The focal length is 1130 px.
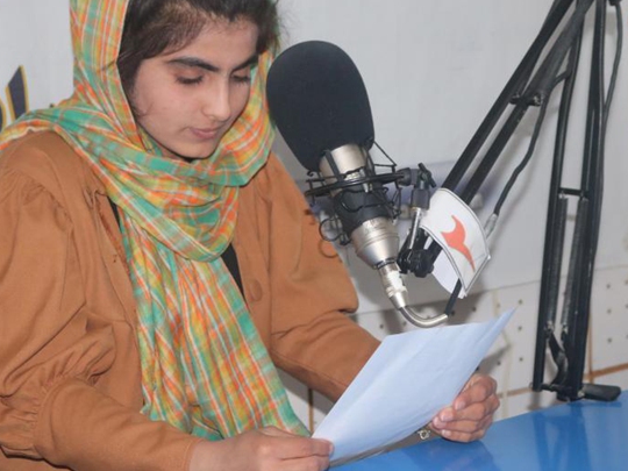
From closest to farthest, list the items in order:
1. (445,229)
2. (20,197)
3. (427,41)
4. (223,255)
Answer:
(445,229) < (20,197) < (223,255) < (427,41)

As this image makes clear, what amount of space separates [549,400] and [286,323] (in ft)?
4.10

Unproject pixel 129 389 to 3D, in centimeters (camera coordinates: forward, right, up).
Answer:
(143, -23, -19)

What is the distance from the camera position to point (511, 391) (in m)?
2.62

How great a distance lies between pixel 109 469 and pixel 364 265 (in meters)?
1.09

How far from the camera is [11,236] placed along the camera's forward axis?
1317 mm

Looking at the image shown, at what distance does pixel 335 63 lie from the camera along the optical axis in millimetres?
1214

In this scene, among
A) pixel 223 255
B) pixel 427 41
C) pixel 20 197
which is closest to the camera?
pixel 20 197

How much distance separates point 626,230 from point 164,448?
1729mm

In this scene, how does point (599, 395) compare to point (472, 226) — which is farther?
point (599, 395)

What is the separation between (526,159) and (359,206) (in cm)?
24

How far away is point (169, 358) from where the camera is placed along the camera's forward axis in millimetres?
1473

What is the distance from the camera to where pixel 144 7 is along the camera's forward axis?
4.62ft

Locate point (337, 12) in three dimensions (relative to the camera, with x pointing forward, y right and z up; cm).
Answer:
(218, 5, 43)

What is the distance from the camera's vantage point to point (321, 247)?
5.46 feet

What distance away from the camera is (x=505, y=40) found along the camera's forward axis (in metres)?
2.42

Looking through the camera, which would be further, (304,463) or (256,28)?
(256,28)

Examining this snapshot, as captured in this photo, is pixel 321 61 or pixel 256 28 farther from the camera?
pixel 256 28

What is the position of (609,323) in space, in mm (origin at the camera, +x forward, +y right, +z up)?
(2751, 717, -214)

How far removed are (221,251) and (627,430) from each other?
59 cm

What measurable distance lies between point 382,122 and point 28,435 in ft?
3.86

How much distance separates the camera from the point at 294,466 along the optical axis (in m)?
1.15

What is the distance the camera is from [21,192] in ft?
4.41
